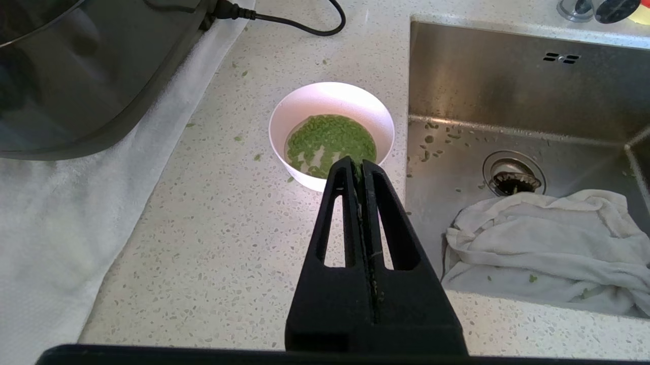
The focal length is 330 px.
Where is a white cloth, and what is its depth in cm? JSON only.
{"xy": [542, 249], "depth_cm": 52.8}
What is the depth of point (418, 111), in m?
0.64
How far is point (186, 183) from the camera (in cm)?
33.5
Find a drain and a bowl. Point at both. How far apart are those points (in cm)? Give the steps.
Drain: at (513, 175), depth ≈ 60.4 cm
Bowl: at (323, 98), depth ≈ 33.6 cm
Offset in the image plane ≈ 35.9 cm
Depth offset = 60.4 - 33.6 = 26.8 cm
Straight-line distance = sqrt(offset in the image plane^2 + depth offset^2) = sqrt(35.9^2 + 26.8^2) = 44.8 cm
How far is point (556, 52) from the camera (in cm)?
49.9
